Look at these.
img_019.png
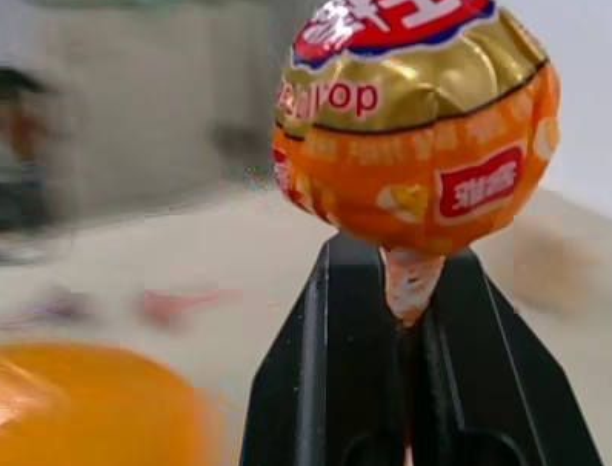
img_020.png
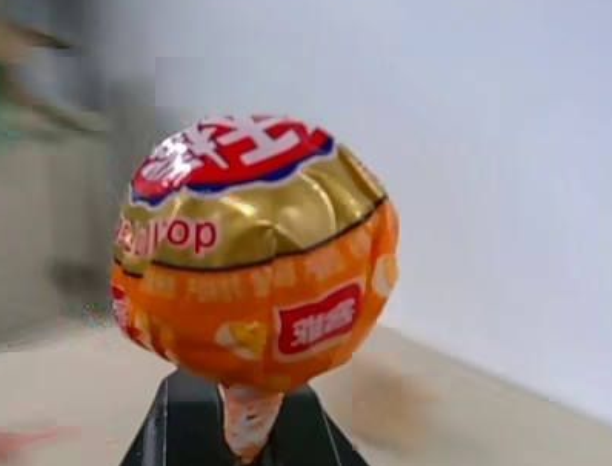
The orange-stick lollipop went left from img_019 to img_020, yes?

Yes.

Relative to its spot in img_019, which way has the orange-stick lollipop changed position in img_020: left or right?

Left.

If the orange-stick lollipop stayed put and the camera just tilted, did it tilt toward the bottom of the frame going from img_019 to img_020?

No.

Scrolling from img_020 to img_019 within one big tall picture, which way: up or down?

Down.

